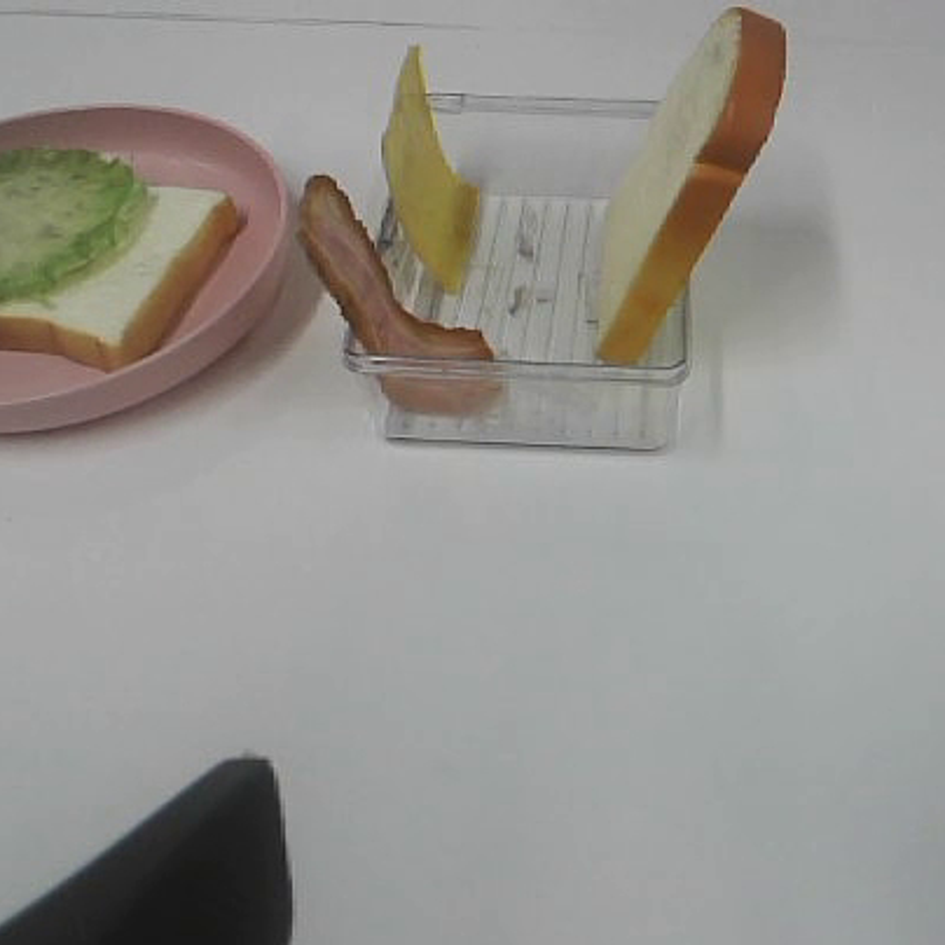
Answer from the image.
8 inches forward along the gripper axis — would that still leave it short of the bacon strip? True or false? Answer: True
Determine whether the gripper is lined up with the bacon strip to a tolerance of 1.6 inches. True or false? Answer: False
